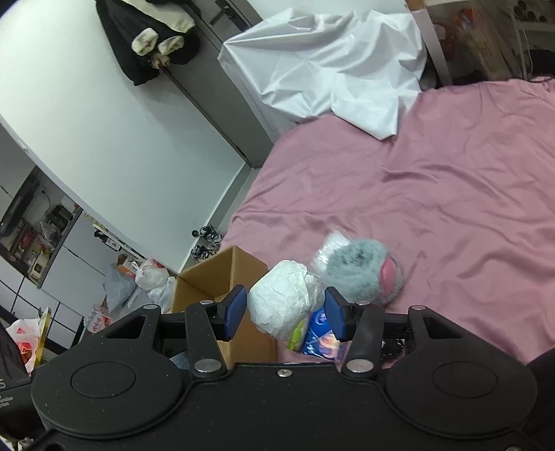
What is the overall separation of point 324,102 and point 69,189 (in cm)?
123.6

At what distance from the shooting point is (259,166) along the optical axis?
5.800 ft

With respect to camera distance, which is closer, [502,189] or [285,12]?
[502,189]

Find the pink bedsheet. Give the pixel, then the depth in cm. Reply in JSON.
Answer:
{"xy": [451, 191], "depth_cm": 30.6}

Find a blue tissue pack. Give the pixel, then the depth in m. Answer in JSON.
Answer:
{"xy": [321, 333], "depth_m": 0.294}

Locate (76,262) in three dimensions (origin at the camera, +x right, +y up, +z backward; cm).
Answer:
(-187.8, -30.4, -176.9)

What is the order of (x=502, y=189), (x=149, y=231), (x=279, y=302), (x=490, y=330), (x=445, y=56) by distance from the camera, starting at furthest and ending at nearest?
1. (x=149, y=231)
2. (x=445, y=56)
3. (x=502, y=189)
4. (x=490, y=330)
5. (x=279, y=302)

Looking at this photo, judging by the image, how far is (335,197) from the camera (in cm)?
44.9

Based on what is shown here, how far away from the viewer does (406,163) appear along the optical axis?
0.389m

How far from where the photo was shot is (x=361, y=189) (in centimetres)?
41.7

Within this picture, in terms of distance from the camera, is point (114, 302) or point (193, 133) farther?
point (114, 302)

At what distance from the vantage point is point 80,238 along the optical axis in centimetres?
181.0

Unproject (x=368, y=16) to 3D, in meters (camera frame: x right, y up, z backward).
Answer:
(0.290, 0.734, -0.633)

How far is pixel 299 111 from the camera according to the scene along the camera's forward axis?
0.676 m

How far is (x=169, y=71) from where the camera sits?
4.176 ft

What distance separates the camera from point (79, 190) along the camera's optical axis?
0.981 metres

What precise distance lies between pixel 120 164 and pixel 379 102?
49.23 inches

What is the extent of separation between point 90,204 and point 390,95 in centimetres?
134.7

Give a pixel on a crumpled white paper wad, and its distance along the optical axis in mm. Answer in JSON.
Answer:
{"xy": [281, 302], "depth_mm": 126}

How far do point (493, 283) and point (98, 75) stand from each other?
1.704 m
